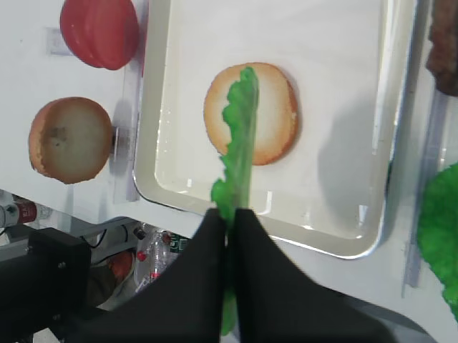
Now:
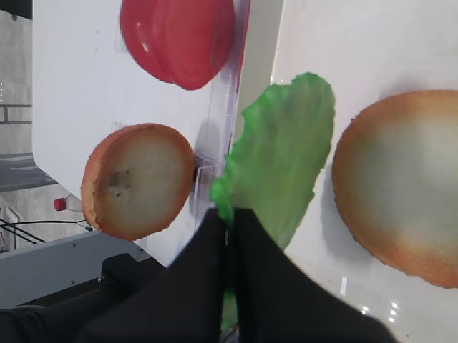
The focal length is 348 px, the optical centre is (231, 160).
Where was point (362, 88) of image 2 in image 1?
[218, 68]
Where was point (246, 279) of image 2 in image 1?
on the gripper
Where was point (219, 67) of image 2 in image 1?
[129, 58]
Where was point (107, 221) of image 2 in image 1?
[49, 163]
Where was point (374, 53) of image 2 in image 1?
[222, 48]
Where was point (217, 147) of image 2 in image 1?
[130, 118]
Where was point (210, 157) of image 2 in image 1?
[124, 126]
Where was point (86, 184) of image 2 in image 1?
[34, 134]
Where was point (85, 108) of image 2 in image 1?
[7, 105]
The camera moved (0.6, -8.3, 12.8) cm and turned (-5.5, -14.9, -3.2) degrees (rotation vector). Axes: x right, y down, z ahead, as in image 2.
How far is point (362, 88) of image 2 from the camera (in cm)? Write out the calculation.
In image 1: (218, 68)
Lens distortion: small
With the camera's turn undone = (218, 68) rotated by (5.5, 14.9, 3.2) degrees = (317, 30)
Parallax in y = 30 - 88 = -58 px
Pixels from centre = 30 - 160 = -130 px
Depth = (focal length * move down - pixels from centre * move ahead) / parallax = (348 * (-8.3) - (-130) * 12.8) / (-58) = (-2888.4 - (-1664)) / (-58) = -1224.4 / (-58) = 21.1 cm
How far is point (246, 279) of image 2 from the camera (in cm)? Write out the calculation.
In image 1: it moves with the camera, so can't triangulate
Estimated depth: about 8.0 cm
